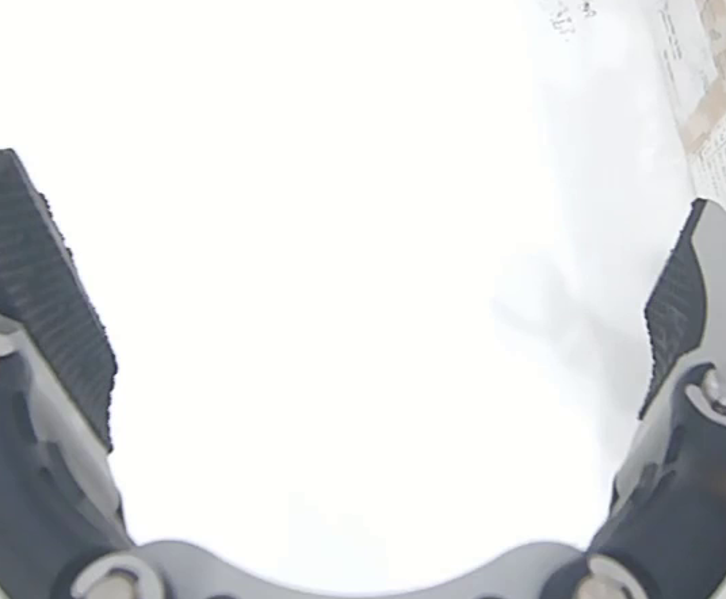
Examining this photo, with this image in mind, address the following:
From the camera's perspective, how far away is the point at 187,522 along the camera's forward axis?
1.385 feet

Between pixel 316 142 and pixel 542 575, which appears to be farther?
pixel 316 142

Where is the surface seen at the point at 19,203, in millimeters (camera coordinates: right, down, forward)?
(-55, -15, 101)

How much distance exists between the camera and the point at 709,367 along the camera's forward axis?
8.8 cm

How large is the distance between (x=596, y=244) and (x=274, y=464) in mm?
222

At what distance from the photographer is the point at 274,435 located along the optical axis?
400mm

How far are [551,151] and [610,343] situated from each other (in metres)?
0.105

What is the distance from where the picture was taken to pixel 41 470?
77mm

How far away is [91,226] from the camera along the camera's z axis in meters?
0.435

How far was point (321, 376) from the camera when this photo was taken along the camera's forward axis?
38.9 cm

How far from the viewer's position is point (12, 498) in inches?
2.91

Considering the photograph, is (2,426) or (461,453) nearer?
(2,426)

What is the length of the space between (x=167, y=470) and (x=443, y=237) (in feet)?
0.741

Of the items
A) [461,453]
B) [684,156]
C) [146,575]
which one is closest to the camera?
[146,575]

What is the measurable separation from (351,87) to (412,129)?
4.7cm

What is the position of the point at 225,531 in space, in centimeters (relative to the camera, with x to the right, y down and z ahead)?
(-8.2, 13.7, 41.4)

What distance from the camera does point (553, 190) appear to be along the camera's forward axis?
34.4 centimetres

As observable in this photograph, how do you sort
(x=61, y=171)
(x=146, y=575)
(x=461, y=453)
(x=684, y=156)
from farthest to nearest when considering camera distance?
(x=61, y=171) → (x=461, y=453) → (x=684, y=156) → (x=146, y=575)

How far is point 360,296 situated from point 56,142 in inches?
9.75

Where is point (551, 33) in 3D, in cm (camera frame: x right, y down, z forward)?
(10.6, -14.6, 33.8)

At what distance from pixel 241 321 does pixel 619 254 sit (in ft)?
0.725

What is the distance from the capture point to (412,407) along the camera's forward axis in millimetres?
374

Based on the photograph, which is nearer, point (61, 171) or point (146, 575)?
point (146, 575)
